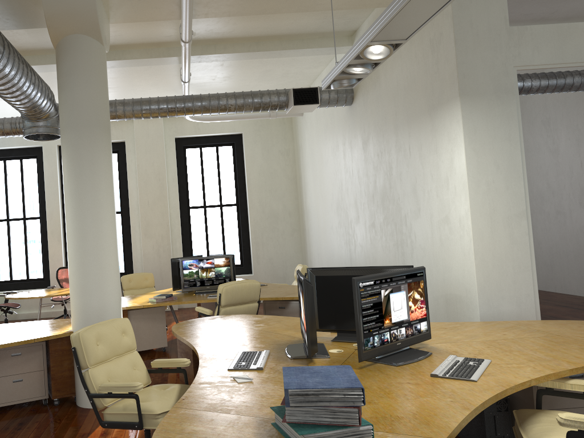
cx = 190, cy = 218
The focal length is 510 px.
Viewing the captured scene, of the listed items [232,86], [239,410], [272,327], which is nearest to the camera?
[239,410]

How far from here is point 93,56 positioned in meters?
5.13

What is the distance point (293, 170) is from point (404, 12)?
872 cm

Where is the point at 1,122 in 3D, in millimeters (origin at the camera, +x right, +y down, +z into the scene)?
(-3077, -1569, 8209)

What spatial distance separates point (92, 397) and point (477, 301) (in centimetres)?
365

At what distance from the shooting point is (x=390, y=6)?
3150mm

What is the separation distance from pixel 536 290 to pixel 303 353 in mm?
2845

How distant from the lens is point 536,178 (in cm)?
1051

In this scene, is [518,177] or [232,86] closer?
[518,177]

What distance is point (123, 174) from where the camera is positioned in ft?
38.9

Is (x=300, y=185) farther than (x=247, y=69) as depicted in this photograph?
Yes

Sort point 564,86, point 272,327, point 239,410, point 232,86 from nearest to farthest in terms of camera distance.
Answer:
point 239,410, point 272,327, point 564,86, point 232,86

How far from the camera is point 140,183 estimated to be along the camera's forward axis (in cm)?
1144

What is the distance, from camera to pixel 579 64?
4.87 m

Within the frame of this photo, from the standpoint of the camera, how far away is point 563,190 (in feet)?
32.1

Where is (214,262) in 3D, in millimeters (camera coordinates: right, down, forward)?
(353, 664, 7693)

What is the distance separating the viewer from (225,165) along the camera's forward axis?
1981 centimetres

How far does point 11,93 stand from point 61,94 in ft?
2.84

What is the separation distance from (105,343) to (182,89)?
5.57 m

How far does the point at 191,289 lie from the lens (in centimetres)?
764

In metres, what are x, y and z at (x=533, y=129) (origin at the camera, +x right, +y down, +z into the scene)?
(7.11, -1.85, 10.49)

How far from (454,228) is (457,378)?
275 centimetres
